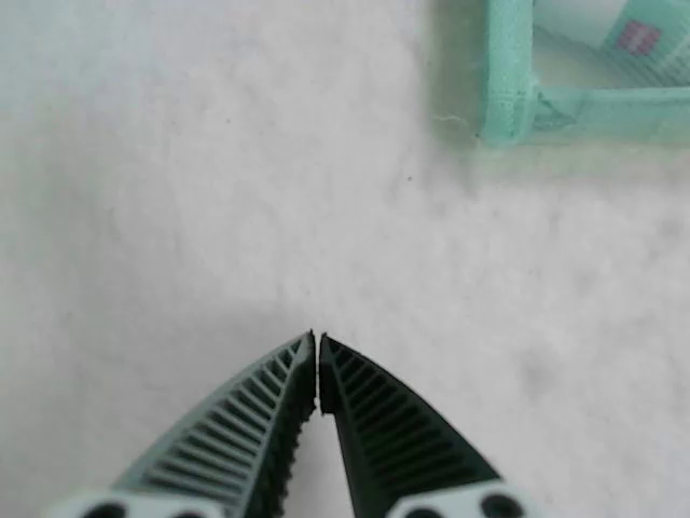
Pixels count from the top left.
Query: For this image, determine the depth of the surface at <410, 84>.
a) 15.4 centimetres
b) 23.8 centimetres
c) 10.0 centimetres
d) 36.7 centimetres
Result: a)
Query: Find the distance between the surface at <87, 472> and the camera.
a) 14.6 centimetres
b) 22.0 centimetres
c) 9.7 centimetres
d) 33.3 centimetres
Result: a)
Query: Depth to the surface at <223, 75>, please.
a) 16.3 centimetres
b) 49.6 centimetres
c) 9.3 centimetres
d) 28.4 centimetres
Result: a)
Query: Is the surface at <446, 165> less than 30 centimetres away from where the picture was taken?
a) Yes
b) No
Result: a)
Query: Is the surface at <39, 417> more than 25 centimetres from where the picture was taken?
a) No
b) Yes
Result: a)
